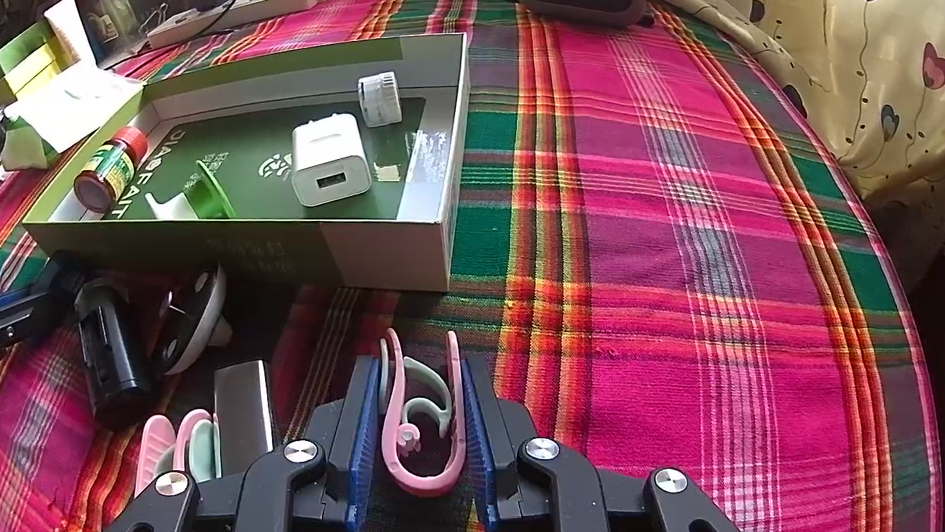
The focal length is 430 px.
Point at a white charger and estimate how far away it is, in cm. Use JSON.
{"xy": [327, 157], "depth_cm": 17.4}
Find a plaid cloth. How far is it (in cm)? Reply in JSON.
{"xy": [674, 276], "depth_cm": 14.0}
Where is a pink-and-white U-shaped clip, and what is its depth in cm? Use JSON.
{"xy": [400, 433], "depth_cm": 10.7}
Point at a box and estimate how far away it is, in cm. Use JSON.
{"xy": [230, 116], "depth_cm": 25.8}
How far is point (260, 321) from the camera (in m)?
0.153
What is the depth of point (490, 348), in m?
0.135
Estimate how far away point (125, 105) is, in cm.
24.2
